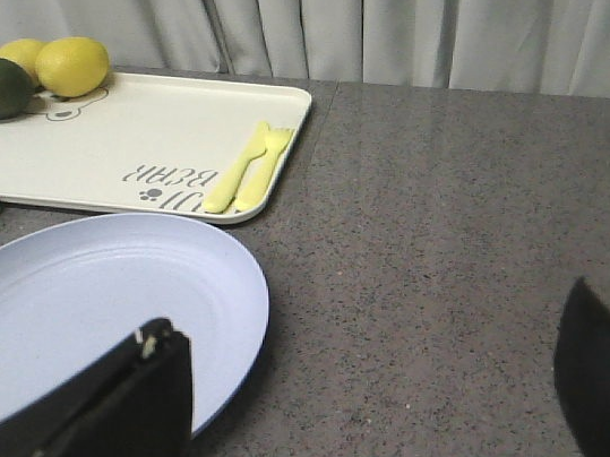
**to reach the plate at <83, 281> do the jaws go right? (Y/N)**
N

**Question for the scene: gripper goes 17in ahead in its facing direction — is the plate at <83, 281> still beyond it? (Y/N)**
N

